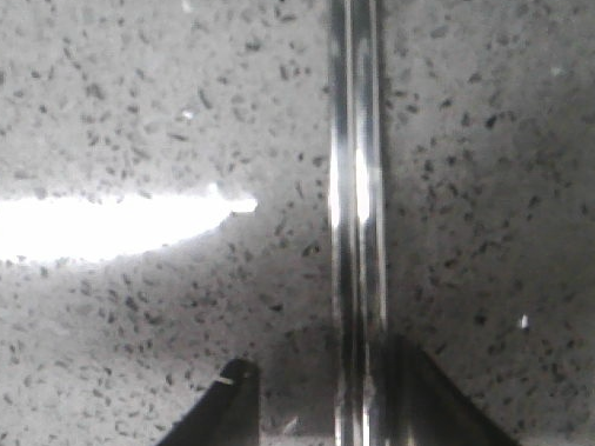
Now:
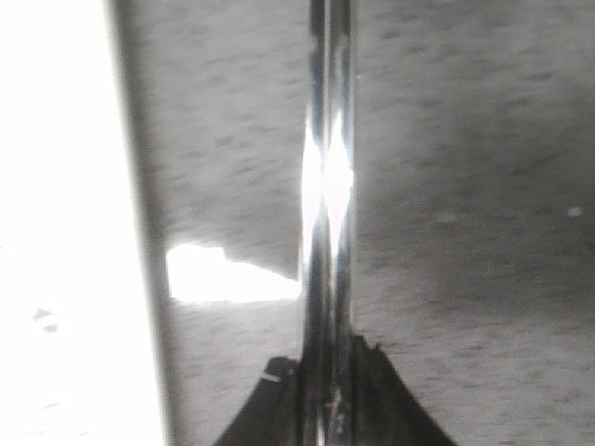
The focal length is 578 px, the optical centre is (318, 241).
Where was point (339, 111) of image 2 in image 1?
moved
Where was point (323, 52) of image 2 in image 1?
moved
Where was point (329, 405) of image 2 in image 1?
moved
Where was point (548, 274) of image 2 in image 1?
[481, 406]
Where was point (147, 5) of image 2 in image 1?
out of view
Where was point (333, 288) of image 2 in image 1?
moved
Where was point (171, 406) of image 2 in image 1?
out of view
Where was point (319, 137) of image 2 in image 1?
moved
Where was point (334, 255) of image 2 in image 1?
moved
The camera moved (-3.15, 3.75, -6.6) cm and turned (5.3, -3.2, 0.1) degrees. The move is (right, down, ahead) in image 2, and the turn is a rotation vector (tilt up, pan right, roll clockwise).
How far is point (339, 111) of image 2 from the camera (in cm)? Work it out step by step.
In image 1: it moved, so can't triangulate
Depth by eye ≈ 10.3 cm
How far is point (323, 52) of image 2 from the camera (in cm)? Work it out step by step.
In image 1: it moved, so can't triangulate
Depth by eye ≈ 10.2 cm
